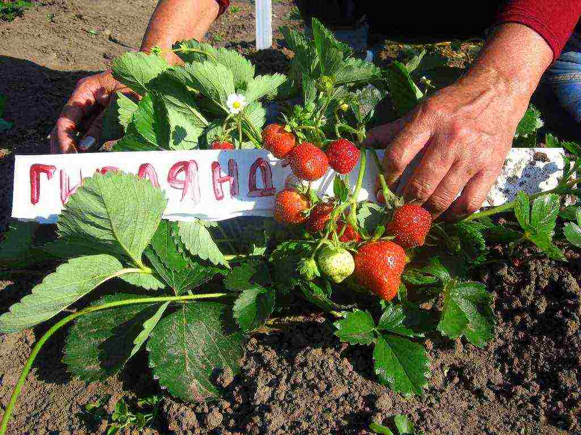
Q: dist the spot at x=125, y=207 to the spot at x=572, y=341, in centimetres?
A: 30.3 centimetres
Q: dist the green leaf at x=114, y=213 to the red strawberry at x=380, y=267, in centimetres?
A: 16.8 centimetres
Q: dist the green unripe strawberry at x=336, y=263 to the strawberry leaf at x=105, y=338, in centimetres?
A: 16.9 centimetres
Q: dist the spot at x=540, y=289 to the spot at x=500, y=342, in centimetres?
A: 4.7 centimetres
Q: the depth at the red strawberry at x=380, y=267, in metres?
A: 0.394 metres
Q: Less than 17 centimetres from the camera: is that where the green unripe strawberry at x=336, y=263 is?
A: no
